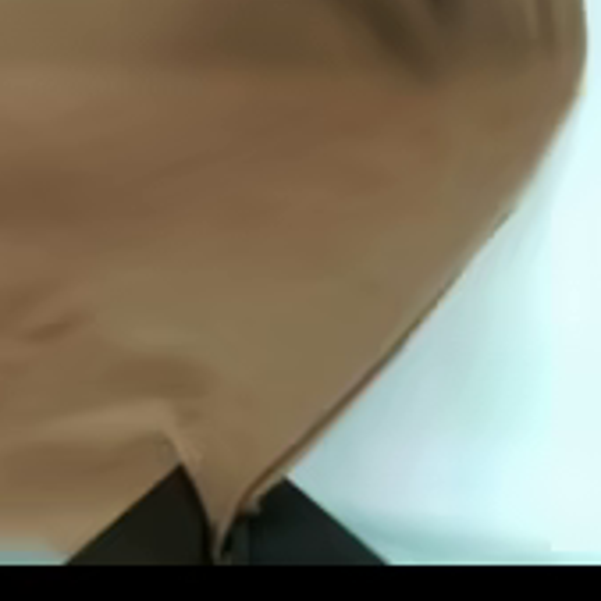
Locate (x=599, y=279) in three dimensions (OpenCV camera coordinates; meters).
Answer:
(0.103, -0.007, 0.298)

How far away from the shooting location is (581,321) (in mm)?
305

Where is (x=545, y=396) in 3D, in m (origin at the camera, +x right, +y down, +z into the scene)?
(0.092, 0.036, 0.320)

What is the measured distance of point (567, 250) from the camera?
29.9 centimetres

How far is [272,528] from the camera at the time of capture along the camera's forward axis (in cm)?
14.6

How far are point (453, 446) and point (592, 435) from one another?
0.175ft

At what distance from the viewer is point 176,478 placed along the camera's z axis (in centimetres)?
17.0

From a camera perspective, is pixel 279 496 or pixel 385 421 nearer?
pixel 279 496

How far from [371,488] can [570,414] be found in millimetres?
94

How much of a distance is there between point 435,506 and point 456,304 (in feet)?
0.299

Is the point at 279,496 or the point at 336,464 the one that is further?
the point at 336,464

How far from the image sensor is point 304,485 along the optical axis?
1.252ft

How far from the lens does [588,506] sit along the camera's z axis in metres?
0.325

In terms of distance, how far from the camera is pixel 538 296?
0.309 m

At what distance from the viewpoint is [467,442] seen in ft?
1.115

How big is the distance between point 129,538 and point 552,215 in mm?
210

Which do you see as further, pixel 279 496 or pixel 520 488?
pixel 520 488

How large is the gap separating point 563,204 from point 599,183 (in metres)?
0.013

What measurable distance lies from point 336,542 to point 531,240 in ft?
0.623

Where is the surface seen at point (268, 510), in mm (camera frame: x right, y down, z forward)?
(-6, 40, 153)

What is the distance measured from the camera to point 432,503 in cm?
35.4
